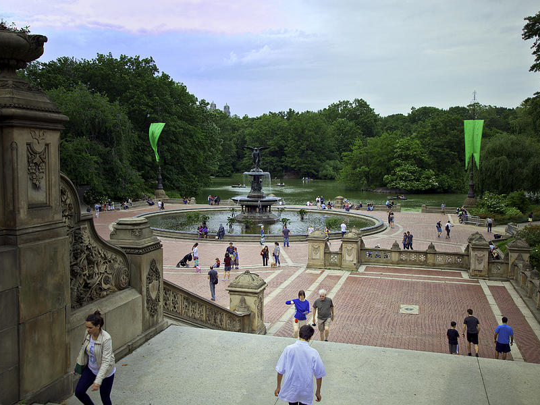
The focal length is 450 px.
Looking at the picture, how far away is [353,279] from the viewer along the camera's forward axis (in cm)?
1841

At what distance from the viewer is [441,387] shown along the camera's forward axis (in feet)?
19.0

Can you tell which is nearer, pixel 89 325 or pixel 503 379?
pixel 89 325

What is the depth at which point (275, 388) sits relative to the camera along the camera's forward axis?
222 inches

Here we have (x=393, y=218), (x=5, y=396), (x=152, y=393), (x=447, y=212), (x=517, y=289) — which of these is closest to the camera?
(x=5, y=396)

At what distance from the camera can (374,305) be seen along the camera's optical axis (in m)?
14.9

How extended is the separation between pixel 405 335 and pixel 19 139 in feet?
35.0

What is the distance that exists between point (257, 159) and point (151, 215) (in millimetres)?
10069

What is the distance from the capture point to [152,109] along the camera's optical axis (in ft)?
174

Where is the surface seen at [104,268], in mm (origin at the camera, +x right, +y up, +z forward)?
(-2252, -894, 6126)

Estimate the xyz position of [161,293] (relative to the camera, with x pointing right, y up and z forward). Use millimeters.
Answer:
(-1805, -1513, 7523)

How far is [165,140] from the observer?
178 feet

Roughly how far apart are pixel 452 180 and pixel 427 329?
219 feet

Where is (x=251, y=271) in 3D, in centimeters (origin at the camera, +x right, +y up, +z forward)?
(-83, -304, 2012)

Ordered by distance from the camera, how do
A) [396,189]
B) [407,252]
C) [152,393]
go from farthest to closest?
1. [396,189]
2. [407,252]
3. [152,393]

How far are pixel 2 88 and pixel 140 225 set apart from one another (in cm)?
300

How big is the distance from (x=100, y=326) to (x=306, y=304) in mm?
5507

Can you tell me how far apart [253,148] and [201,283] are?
2045 cm

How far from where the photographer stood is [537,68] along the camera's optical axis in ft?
109

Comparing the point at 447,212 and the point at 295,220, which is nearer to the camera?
the point at 295,220

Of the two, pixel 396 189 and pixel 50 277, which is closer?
pixel 50 277

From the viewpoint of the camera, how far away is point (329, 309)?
985cm

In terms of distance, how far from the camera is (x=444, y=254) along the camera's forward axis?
20.4 m
